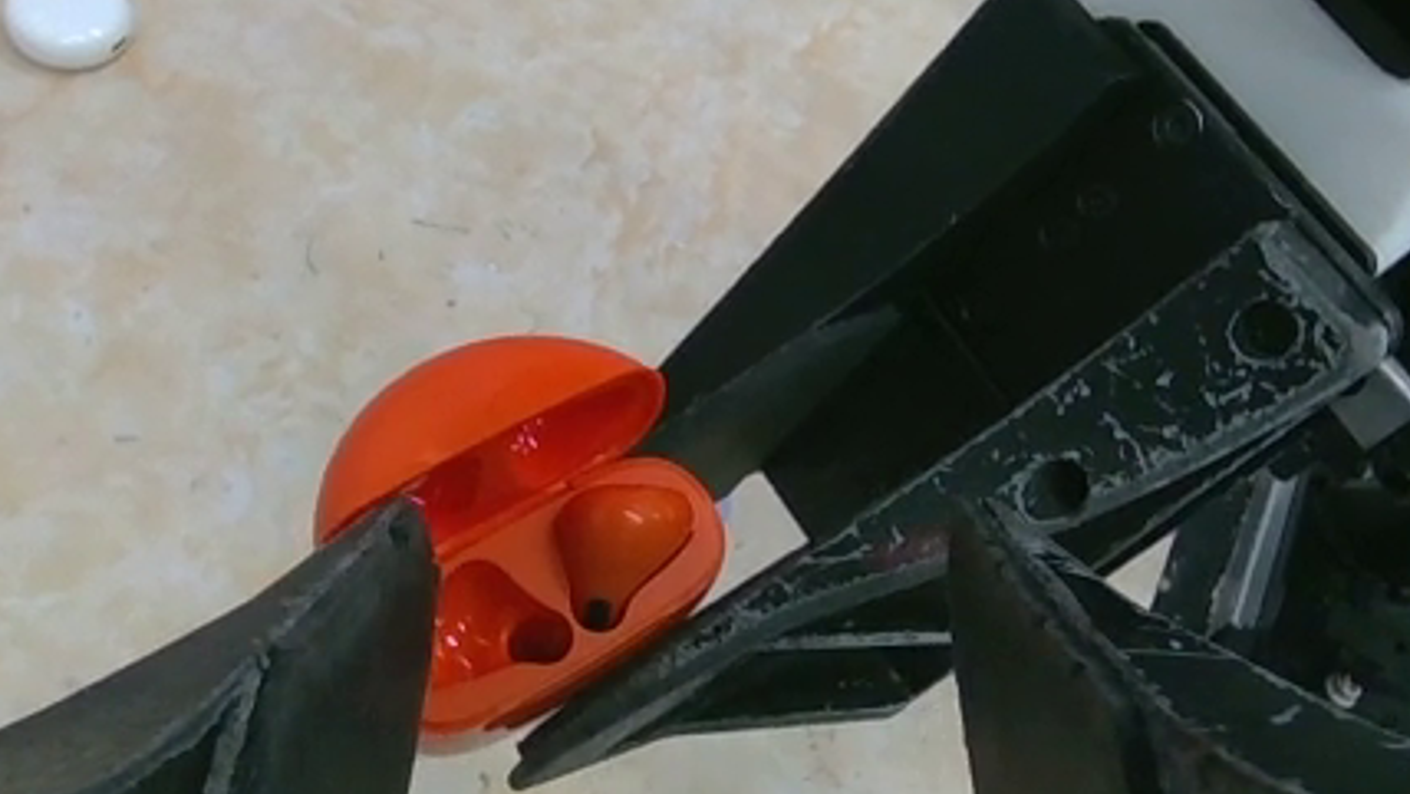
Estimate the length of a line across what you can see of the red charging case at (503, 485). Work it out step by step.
True span ≈ 4.3 cm
Edges: (435, 357), (602, 671)
Span in the image = √((602 - 435)² + (671 - 357)²) = 356 px
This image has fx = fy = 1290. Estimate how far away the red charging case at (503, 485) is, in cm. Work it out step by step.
Depth = focal length · true span / span in the image = 1290 · 4.3 / 356 = 15.6 cm
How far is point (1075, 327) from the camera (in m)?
0.186
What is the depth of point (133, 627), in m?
0.420
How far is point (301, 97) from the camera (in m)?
0.559
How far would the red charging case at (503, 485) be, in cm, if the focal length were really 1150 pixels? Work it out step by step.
Depth = focal length · true span / span in the image = 1150 · 4.3 / 356 = 13.9 cm
